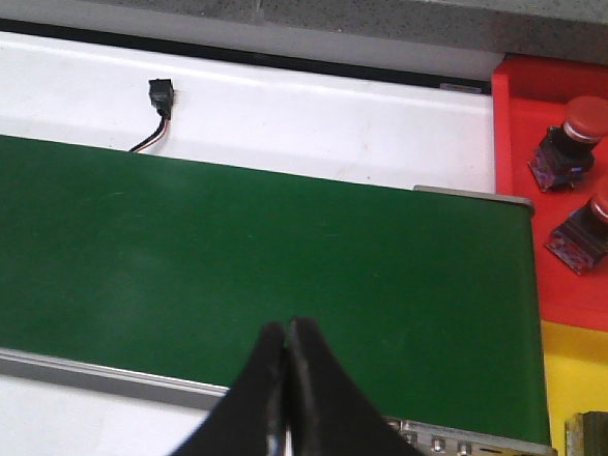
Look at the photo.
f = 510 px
* **the red tray at x=533, y=88 L-R distance from jaws:** right 22 centimeters
* **jaw alignment to the red button at x=591, y=116:** right 21 centimeters, up 1 centimeter
* **approach-axis distance from the fingertips to the red button at x=591, y=116:** 27 centimeters
